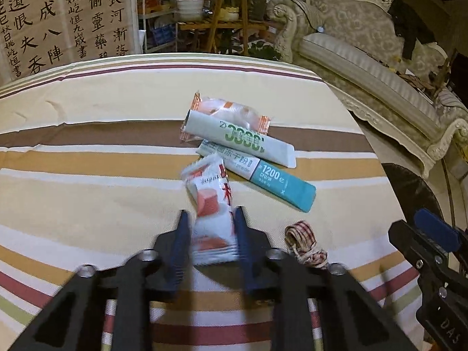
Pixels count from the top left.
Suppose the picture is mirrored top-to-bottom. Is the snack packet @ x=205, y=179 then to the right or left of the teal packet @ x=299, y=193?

left

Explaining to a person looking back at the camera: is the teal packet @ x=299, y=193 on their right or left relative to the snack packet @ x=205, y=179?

left

